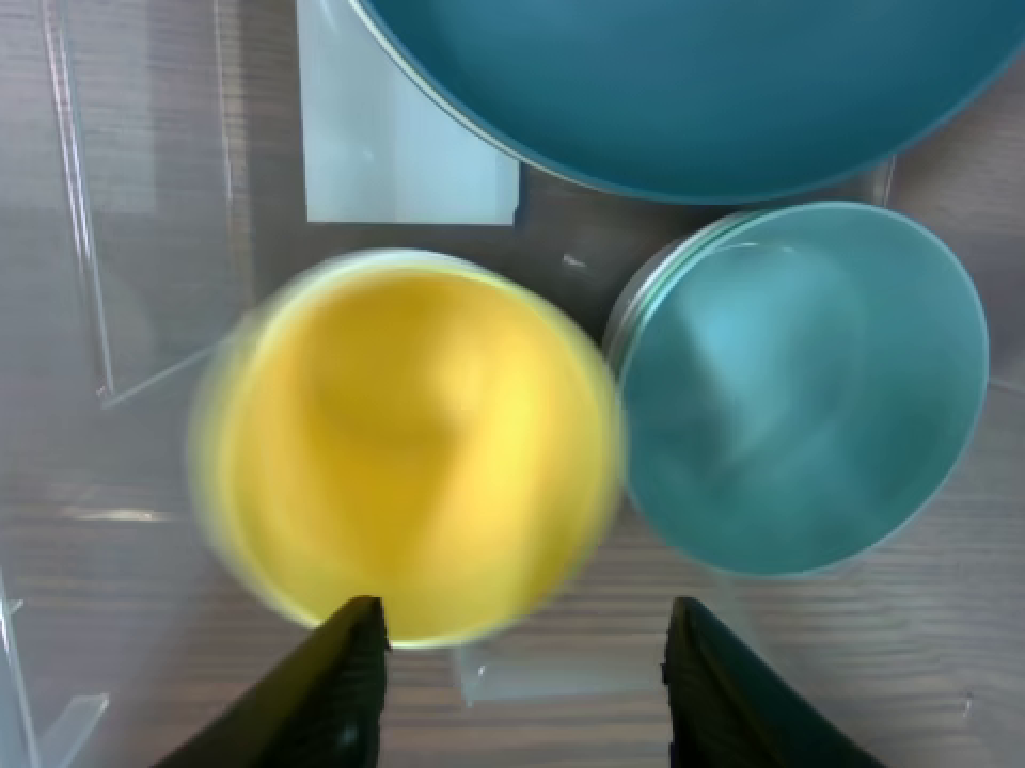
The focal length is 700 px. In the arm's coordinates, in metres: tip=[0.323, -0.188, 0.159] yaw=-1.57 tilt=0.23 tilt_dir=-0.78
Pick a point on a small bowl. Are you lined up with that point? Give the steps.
Small bowl: at (361, 513)
Going straight down, the gripper lands at: (481, 458)
Error right in the image ≈ -0.026 m
Error up in the image ≈ -0.012 m
Image right, in the arm's axes = (cos(yaw), sin(yaw)) = (cos(-1.57), sin(-1.57)) = (0.001, -1.000)
Image up, in the arm's axes = (-sin(yaw), cos(yaw)) = (1.000, 0.001)
Move = error right × image right + error up × image up = -0.026 × (0.001, -1.000) + (-0.012) × (1.000, 0.001) = (-0.012, 0.026) m
Goal = tip + move = (0.323, -0.188) + (-0.012, 0.026) = (0.311, -0.162) m
Distance to move = √((-0.012)² + 0.026²) = 0.029 m
Lined up (within 0.02 m)? 0.029 ≥ 0.02, so no
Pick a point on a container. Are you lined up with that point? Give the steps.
Container: at (82, 126)
Going straight down, the gripper lands at: (481, 458)
Error right in the image ≈ -0.116 m
Error up in the image ≈ 0.073 m
Image right, in the arm's axes = (cos(yaw), sin(yaw)) = (cos(-1.57), sin(-1.57)) = (0.001, -1.000)
Image up, in the arm's axes = (-sin(yaw), cos(yaw)) = (1.000, 0.001)
Move = error right × image right + error up × image up = -0.116 × (0.001, -1.000) + 0.073 × (1.000, 0.001) = (0.073, 0.116) m
Goal = tip + move = (0.323, -0.188) + (0.073, 0.116) = (0.396, -0.072) m
Distance to move = √(0.073² + 0.116²) = 0.137 m
Lined up (within 0.02 m)? 0.137 ≥ 0.02, so no
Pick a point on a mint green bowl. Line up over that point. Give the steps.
Mint green bowl: at (801, 344)
Going straight down, the gripper lands at: (481, 458)
Error right in the image ≈ 0.131 m
Error up in the image ≈ 0.000 m
Image right, in the arm's axes = (cos(yaw), sin(yaw)) = (cos(-1.57), sin(-1.57)) = (0.001, -1.000)
Image up, in the arm's axes = (-sin(yaw), cos(yaw)) = (1.000, 0.001)
Move = error right × image right + error up × image up = 0.131 × (0.001, -1.000) + 0.000 × (1.000, 0.001) = (0.000, -0.131) m
Goal = tip + move = (0.323, -0.188) + (0.000, -0.131) = (0.323, -0.319) m
Distance to move = √(0.000² + (-0.131)²) = 0.131 m
Lined up before moving (within 0.02 m)? 0.131 ≥ 0.02, so no
